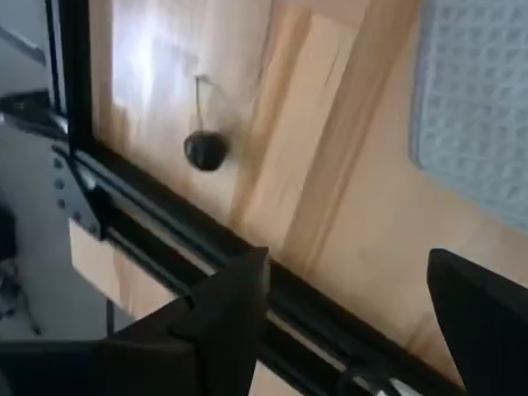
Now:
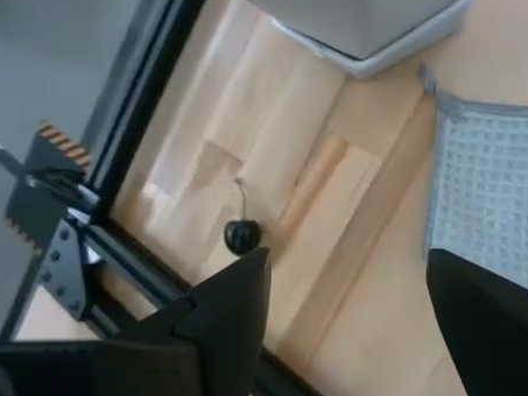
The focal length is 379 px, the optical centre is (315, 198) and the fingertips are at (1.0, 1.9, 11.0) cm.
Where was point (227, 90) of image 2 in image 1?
out of view
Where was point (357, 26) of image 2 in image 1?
out of view
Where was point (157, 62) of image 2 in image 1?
out of view
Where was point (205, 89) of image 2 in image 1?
out of view
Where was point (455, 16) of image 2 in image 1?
out of view
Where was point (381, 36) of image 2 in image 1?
out of view
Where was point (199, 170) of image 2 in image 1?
[157, 72]
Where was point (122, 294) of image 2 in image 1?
[130, 212]
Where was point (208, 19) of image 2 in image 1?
out of view
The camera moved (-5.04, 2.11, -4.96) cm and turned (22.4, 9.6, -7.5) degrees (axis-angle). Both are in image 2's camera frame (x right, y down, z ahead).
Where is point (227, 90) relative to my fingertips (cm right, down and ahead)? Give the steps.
Same point in image 1: out of view, so can't triangulate
Estimated depth ~ 27.9 cm
Right of the camera = (x - centre x) * depth / focal length = (227 - 315) * 27.9 / 379 = -6.5 cm
Down from the camera = (y - centre y) * depth / focal length = (90 - 198) * 27.9 / 379 = -8.0 cm
From the fingertips = (right, down, depth) - fingertips = (-6.5, -8.0, 27.9) - (1.0, 1.9, 11.0) = (-7.5, -9.9, 16.9) cm
Between the fingers? no
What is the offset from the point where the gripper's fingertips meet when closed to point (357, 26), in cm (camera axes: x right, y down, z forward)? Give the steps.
Same point in image 1: out of view, so can't triangulate
Estimated depth ~ 18.7 cm
Right of the camera = (x - centre x) * depth / focal length = (357 - 315) * 18.7 / 379 = 2.1 cm
Down from the camera = (y - centre y) * depth / focal length = (26 - 198) * 18.7 / 379 = -8.5 cm
From the fingertips = (right, down, depth) - fingertips = (2.1, -8.5, 18.7) - (1.0, 1.9, 11.0) = (1.1, -10.4, 7.7) cm
Between the fingers? no
